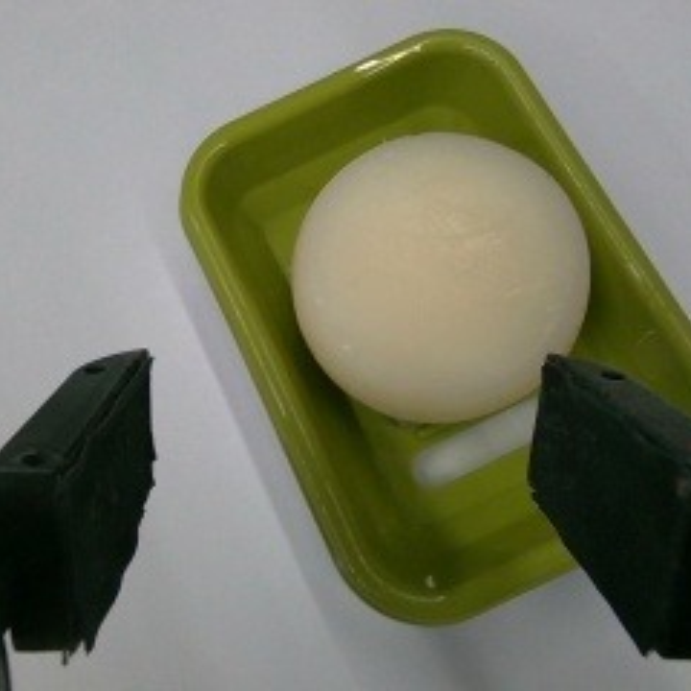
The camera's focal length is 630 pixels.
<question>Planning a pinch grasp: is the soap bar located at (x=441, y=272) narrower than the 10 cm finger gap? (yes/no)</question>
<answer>yes</answer>
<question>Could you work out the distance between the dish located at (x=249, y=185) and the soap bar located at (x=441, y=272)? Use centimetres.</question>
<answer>~6.4 cm</answer>
